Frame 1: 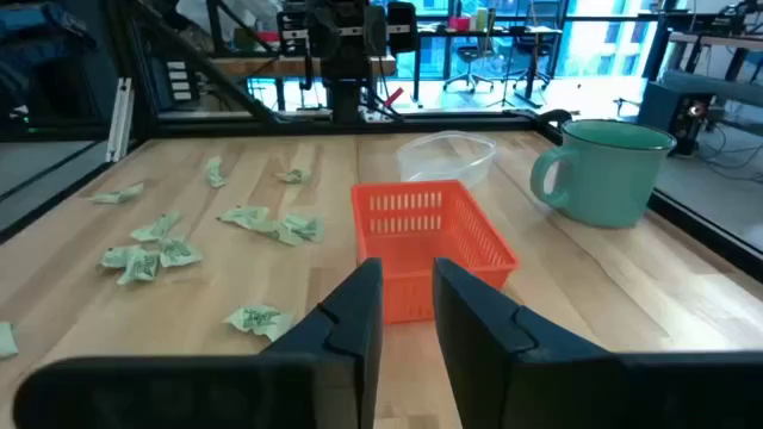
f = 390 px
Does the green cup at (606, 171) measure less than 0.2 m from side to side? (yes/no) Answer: Yes.
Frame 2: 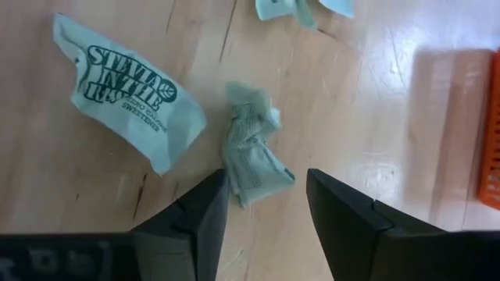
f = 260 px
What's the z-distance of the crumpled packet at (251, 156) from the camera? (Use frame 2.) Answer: 0.105 m.
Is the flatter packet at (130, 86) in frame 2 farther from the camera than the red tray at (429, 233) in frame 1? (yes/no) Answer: No.
